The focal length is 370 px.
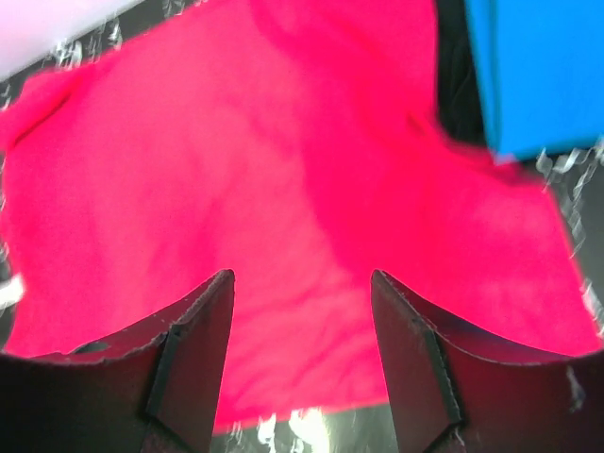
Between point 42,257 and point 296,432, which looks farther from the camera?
point 42,257

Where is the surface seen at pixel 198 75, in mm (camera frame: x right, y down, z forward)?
(-122, -176, 417)

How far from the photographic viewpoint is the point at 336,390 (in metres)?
0.36

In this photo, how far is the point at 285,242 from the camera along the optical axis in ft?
1.25

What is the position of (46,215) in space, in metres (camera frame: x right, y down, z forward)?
(-0.340, -0.020, 0.480)

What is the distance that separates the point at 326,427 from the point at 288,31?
406 millimetres

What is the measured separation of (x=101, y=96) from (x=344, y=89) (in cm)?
31.0

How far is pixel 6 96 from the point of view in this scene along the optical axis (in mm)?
507

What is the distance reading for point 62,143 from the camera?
1.556 feet

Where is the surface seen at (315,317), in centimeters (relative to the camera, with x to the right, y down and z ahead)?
(1.0, 8.7, 37.0)

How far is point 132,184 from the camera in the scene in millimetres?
440

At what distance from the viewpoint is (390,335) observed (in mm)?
117

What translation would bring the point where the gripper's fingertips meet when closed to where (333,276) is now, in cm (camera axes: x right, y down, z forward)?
(2.9, 2.5, 21.7)

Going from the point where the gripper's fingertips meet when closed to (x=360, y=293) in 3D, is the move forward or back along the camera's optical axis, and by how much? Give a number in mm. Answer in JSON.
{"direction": "forward", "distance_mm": 209}

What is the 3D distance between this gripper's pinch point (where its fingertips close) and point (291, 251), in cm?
23.1

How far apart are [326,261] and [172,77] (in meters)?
0.28

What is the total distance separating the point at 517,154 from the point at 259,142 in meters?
0.24

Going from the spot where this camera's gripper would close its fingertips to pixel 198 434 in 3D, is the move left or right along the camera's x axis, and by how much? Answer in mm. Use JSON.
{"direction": "left", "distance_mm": 27}

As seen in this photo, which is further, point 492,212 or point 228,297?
point 492,212

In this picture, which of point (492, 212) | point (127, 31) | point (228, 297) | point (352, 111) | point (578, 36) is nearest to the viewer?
point (228, 297)

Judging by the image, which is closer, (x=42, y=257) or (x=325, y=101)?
(x=325, y=101)

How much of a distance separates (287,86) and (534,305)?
12.26 inches

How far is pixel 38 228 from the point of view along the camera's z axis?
484 millimetres

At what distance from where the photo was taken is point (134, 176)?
440 mm

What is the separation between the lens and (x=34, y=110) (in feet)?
1.59

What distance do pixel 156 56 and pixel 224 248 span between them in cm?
24.5

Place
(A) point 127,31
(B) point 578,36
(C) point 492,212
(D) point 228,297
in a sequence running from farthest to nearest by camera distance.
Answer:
(A) point 127,31 > (C) point 492,212 > (B) point 578,36 > (D) point 228,297
